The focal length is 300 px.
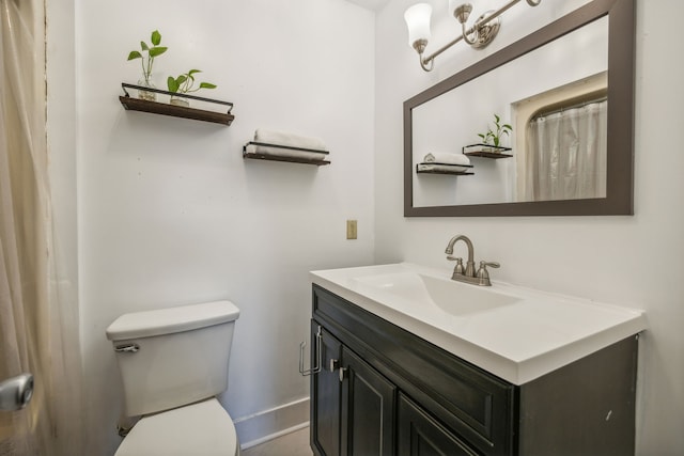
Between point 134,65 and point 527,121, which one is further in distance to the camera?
point 134,65

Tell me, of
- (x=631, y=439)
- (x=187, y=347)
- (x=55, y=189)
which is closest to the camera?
(x=631, y=439)

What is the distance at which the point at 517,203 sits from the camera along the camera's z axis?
1.05 meters

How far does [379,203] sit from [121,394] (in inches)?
61.9

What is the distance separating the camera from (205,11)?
1395 millimetres

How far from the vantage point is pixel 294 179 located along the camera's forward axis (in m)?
1.63

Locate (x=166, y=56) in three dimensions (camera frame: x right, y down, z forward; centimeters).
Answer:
(-78, -77, 132)

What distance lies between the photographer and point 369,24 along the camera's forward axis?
6.06 ft

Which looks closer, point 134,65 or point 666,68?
point 666,68

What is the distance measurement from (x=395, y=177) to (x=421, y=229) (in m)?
0.37

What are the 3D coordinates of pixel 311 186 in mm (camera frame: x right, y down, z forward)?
(-173, -237, 1684)

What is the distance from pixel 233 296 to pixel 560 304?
4.40 feet

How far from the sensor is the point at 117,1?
1235 mm

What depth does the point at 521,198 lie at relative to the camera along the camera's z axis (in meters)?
1.04

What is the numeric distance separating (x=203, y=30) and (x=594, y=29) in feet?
4.99

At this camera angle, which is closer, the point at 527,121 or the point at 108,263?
the point at 527,121

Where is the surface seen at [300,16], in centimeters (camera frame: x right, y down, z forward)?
(-23, -116, 163)

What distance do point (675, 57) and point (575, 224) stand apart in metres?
0.45

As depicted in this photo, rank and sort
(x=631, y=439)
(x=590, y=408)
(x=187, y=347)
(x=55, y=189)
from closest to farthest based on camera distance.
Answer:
(x=590, y=408), (x=631, y=439), (x=55, y=189), (x=187, y=347)

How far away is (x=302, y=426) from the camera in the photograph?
1.66 m

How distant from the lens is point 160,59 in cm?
131

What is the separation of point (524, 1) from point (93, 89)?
1.66 metres

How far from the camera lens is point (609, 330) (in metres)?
0.67
